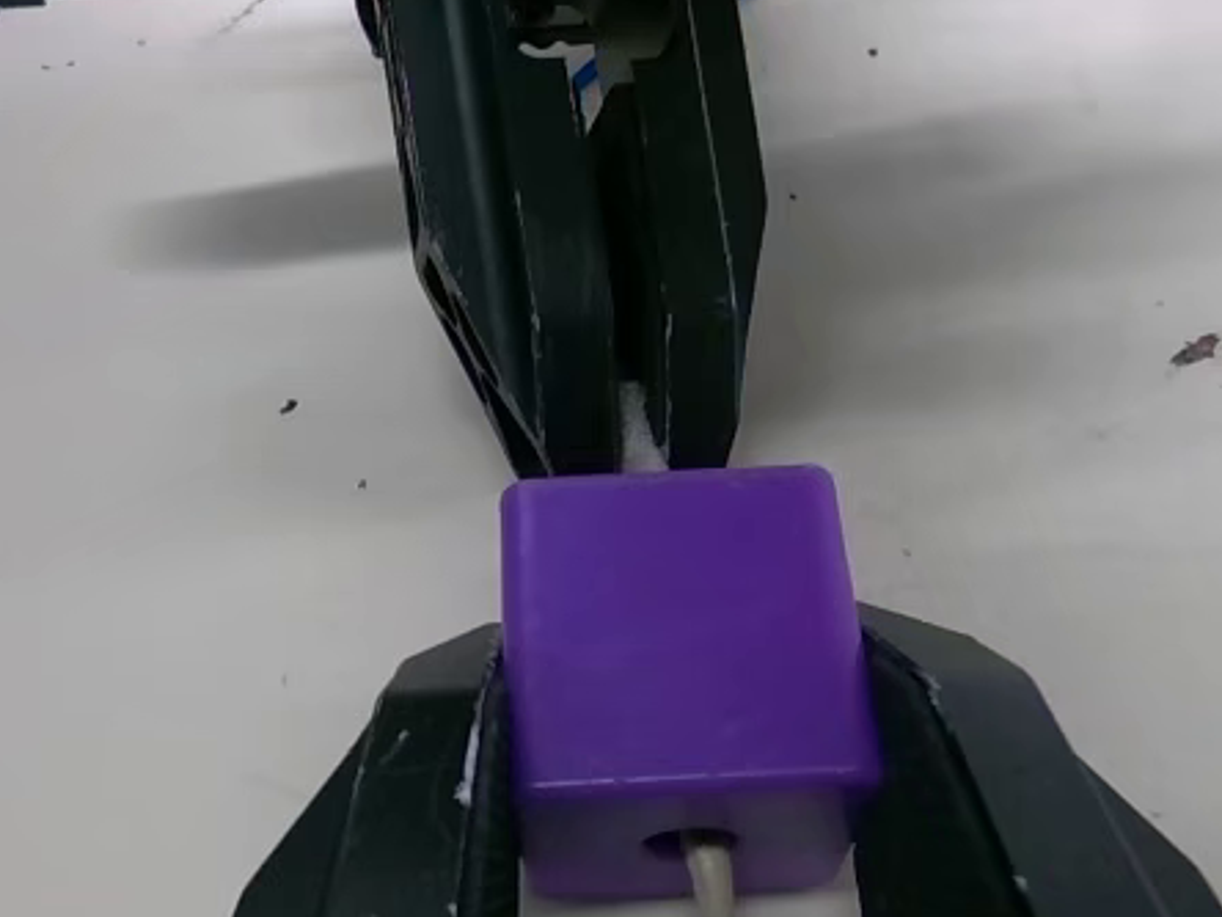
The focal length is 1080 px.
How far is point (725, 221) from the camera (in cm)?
10.4
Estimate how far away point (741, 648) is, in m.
0.082
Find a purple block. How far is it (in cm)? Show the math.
Location: (681, 670)
Edges: (674, 472), (708, 903)
Span in the image = sqrt((708 - 674)^2 + (903 - 472)^2) = 432 px
True span ≈ 3.5 cm
Depth = focal length * true span / span in the image = 1080 * 3.5 / 432 = 8.8 cm
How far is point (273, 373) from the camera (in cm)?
13.0
